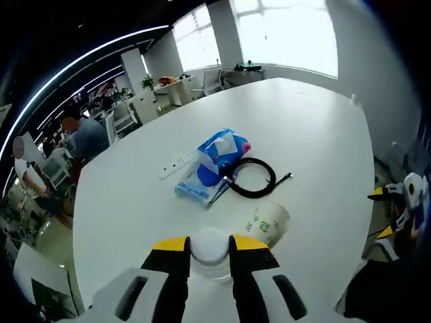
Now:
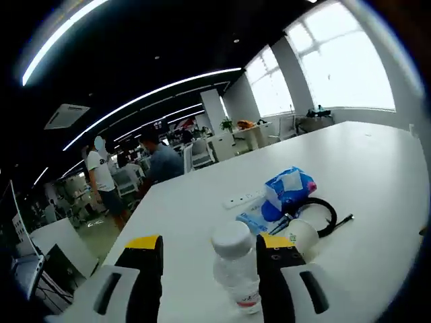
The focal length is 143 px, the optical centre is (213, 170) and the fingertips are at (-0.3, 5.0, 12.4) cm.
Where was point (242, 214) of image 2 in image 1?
[180, 183]
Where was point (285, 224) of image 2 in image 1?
[225, 187]
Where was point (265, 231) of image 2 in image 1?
[208, 198]
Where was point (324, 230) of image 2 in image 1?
[264, 190]
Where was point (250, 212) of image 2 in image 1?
[188, 180]
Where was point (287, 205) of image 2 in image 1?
[223, 169]
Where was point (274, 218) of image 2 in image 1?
[212, 182]
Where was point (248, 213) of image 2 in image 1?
[186, 182]
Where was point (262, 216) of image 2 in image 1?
[200, 182]
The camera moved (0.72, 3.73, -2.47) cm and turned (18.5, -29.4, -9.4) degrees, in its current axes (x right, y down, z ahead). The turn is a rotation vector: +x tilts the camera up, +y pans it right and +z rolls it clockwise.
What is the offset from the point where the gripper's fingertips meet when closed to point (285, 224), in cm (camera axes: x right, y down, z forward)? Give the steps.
Same point in image 1: (225, 187)
Lens distortion: too large to triangulate
Depth by eye ≈ 28.9 cm
Right of the camera ≈ 17.1 cm
Down from the camera ≈ 12.6 cm
Offset = (right, down, depth) - fingertips = (17.1, 12.6, 28.9) - (-0.3, 5.0, 12.4) = (17.4, 7.6, 16.5) cm
Between the fingers? no
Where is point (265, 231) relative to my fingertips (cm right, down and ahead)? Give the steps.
Same point in image 1: (208, 198)
Lens distortion: too large to triangulate
Depth by eye ≈ 28.8 cm
Right of the camera ≈ 11.9 cm
Down from the camera ≈ 13.6 cm
Offset = (right, down, depth) - fingertips = (11.9, 13.6, 28.8) - (-0.3, 5.0, 12.4) = (12.2, 8.6, 16.4) cm
Between the fingers? no
